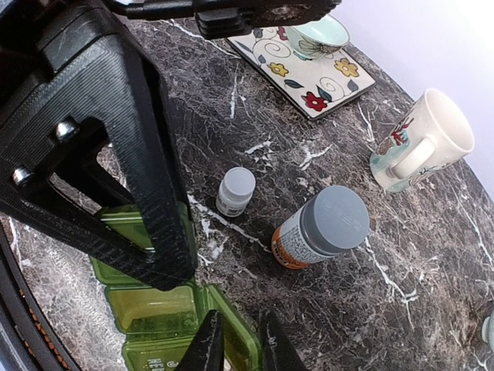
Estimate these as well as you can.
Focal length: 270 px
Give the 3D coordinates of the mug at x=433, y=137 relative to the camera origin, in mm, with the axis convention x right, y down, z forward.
(210, -53, 231)
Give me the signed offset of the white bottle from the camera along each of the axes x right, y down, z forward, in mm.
(-2, 0, 237)
